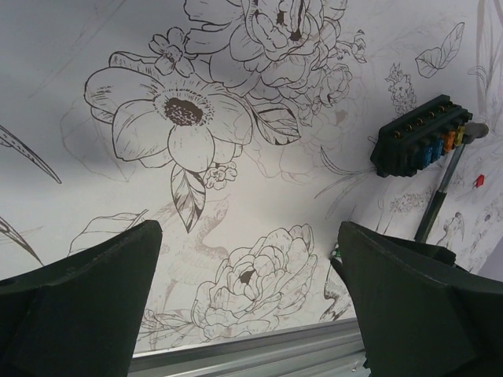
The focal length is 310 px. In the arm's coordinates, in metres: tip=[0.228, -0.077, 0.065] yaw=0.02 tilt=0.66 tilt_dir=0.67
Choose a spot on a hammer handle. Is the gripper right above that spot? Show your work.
Hammer handle: at (440, 195)
Going straight down, the gripper lands at: (191, 178)
Gap right in the image ≈ 0.315 m
Gap up in the image ≈ -0.104 m
Image right, in the arm's axes = (cos(yaw), sin(yaw)) = (cos(0.02), sin(0.02)) = (1.000, 0.020)
Image up, in the arm's axes = (-sin(yaw), cos(yaw)) = (-0.020, 1.000)
Move = gap right * image right + gap up * image up = 0.315 * (1.000, 0.020) + (-0.104) * (-0.020, 1.000) = (0.317, -0.098) m
Target = tip + move = (0.228, -0.077) + (0.317, -0.098) = (0.545, -0.175) m
Length of the move = sqrt(0.317^2 + (-0.098)^2) = 0.332 m
Lined up (within 0.02 m)? 0.332 >= 0.02, so no
